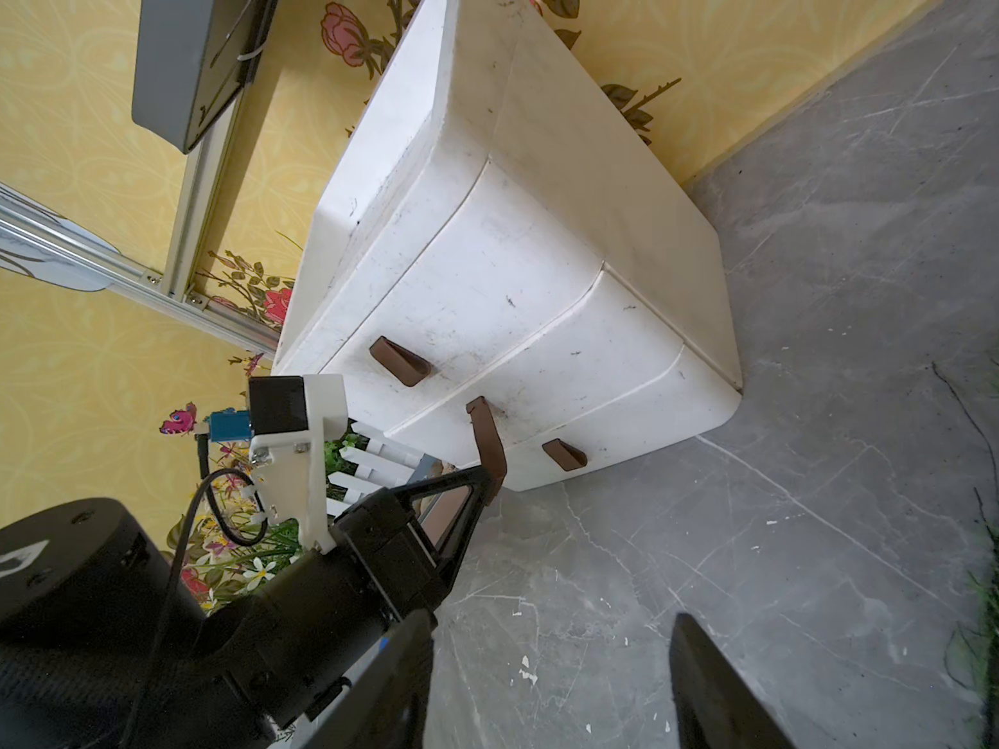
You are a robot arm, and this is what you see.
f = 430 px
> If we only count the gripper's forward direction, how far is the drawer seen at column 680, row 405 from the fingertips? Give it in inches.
7.9 inches.
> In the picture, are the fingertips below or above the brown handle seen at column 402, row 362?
In the picture, the fingertips are below the brown handle seen at column 402, row 362.
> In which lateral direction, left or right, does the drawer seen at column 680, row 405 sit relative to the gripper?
Right, judging by the image.
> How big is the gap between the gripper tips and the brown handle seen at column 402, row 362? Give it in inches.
It measures 8.4 inches.
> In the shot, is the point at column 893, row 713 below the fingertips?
Yes.
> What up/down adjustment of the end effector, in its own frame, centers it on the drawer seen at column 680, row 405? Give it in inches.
Move the gripper 2.2 inches down.
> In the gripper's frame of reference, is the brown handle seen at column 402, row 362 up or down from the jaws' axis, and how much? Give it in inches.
Move the gripper 0.9 inches down.
